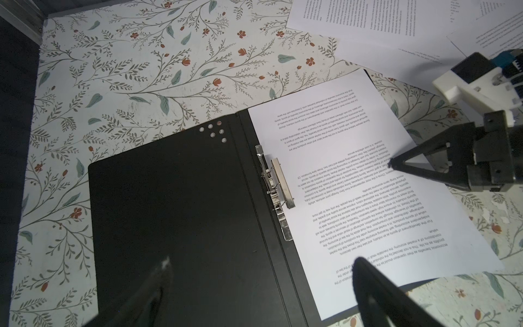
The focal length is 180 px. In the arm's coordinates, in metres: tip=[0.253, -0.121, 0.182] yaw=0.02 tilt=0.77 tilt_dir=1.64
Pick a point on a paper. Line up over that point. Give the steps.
Paper: at (371, 211)
Where the gripper would land: (266, 242)
Error right in the image ≈ 0.151 m
Error up in the image ≈ 0.036 m
Image right, in the arm's axes = (cos(yaw), sin(yaw)) = (cos(0.02), sin(0.02)) = (1.000, 0.020)
Image up, in the arm's axes = (-sin(yaw), cos(yaw)) = (-0.020, 1.000)
Move = error right × image right + error up × image up = 0.151 × (1.000, 0.020) + 0.036 × (-0.020, 1.000) = (0.150, 0.039) m
New position = tip + move = (0.253, -0.121) + (0.150, 0.039) = (0.403, -0.082) m
Distance to move = √(0.150² + 0.039²) = 0.155 m
Lined up before the move (within 0.02 m)? 0.155 ≥ 0.02, so no
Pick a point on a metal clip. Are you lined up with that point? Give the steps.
Metal clip: at (278, 178)
Where the gripper would land: (266, 242)
Error right in the image ≈ 0.020 m
Error up in the image ≈ 0.078 m
Image right, in the arm's axes = (cos(yaw), sin(yaw)) = (cos(0.02), sin(0.02)) = (1.000, 0.020)
Image up, in the arm's axes = (-sin(yaw), cos(yaw)) = (-0.020, 1.000)
Move = error right × image right + error up × image up = 0.020 × (1.000, 0.020) + 0.078 × (-0.020, 1.000) = (0.018, 0.078) m
New position = tip + move = (0.253, -0.121) + (0.018, 0.078) = (0.271, -0.043) m
Distance to move = √(0.018² + 0.078²) = 0.080 m
Lined up (within 0.02 m)? 0.080 ≥ 0.02, so no
